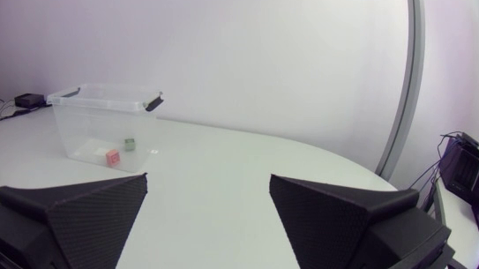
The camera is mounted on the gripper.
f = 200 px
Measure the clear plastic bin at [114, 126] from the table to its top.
Its top is 17.9 cm up.
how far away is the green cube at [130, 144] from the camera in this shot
About 41.7 cm from the camera.
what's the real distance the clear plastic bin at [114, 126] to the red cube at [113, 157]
Looks like 8.6 cm.
